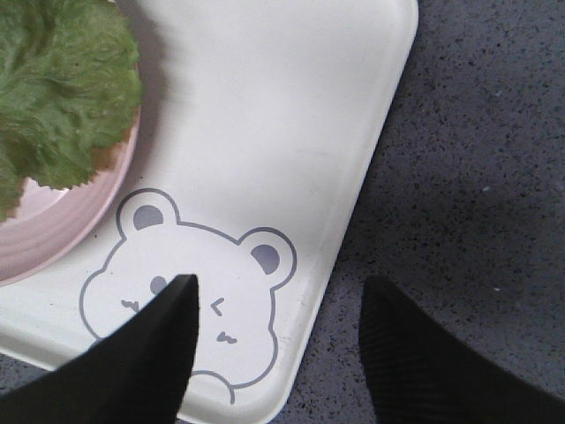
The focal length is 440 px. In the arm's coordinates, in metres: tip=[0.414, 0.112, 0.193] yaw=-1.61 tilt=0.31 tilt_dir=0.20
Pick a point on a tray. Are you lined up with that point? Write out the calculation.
Tray: at (266, 133)
Spot straight below the gripper: (295, 238)
Gap right in the image ≈ -0.018 m
Gap up in the image ≈ 0.057 m
Image right, in the arm's axes = (cos(yaw), sin(yaw)) = (cos(-1.61), sin(-1.61)) = (-0.039, -0.999)
Image up, in the arm's axes = (-sin(yaw), cos(yaw)) = (0.999, -0.039)
Move = gap right · image right + gap up · image up = -0.018 · (-0.039, -0.999) + 0.057 · (0.999, -0.039) = (0.058, 0.016) m
Target = tip + move = (0.414, 0.112) + (0.058, 0.016) = (0.472, 0.128) m
Length of the move = √(0.058² + 0.016²) = 0.060 m
Lined up (within 0.02 m)? 0.060 ≥ 0.02, so no
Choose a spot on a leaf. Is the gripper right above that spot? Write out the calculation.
Leaf: at (53, 87)
Spot straight below the gripper: (295, 238)
Gap right in the image ≈ -0.127 m
Gap up in the image ≈ 0.077 m
Image right, in the arm's axes = (cos(yaw), sin(yaw)) = (cos(-1.61), sin(-1.61)) = (-0.039, -0.999)
Image up, in the arm's axes = (-sin(yaw), cos(yaw)) = (0.999, -0.039)
Move = gap right · image right + gap up · image up = -0.127 · (-0.039, -0.999) + 0.077 · (0.999, -0.039) = (0.082, 0.124) m
Target = tip + move = (0.414, 0.112) + (0.082, 0.124) = (0.496, 0.236) m
Length of the move = √(0.082² + 0.124²) = 0.149 m
Lined up (within 0.02 m)? 0.149 ≥ 0.02, so no
